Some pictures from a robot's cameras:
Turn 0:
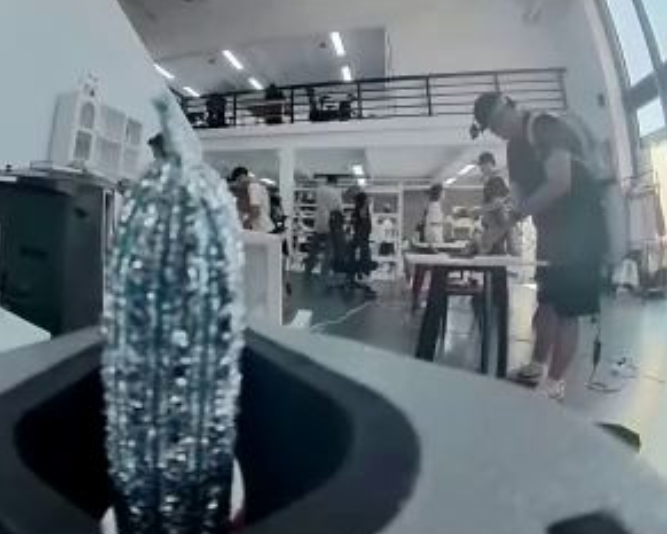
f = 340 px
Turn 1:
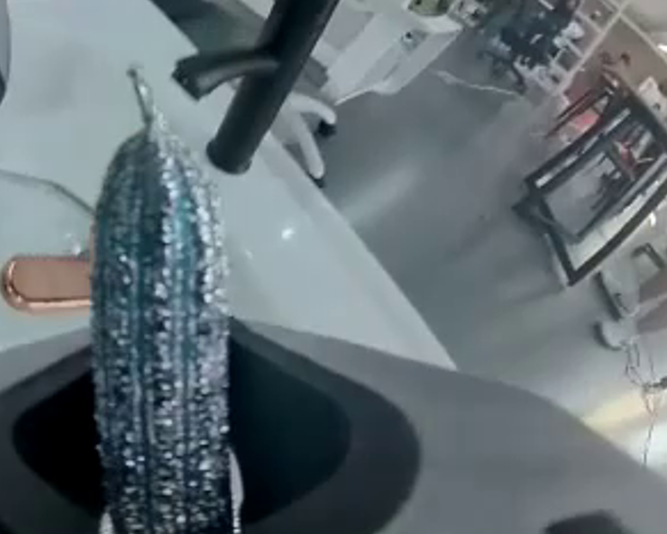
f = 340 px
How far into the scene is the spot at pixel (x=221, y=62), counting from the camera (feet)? 0.6
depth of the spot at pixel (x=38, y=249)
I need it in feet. 0.9
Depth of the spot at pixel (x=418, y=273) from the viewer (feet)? 4.1
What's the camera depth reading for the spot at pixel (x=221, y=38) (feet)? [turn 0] 16.5
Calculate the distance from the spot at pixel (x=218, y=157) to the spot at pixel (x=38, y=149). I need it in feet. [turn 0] 14.3
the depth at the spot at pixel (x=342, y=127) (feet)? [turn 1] 4.6
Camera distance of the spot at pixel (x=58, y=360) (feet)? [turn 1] 0.2
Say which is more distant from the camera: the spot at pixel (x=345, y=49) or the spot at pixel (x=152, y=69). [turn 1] spot at pixel (x=345, y=49)
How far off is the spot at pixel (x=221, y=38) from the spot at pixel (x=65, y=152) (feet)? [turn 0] 14.7
